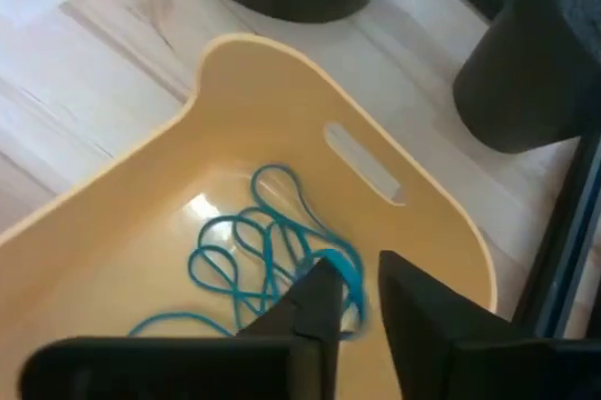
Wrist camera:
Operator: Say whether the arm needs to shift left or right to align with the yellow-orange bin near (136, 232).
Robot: left
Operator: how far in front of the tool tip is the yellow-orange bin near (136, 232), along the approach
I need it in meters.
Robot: 0.063
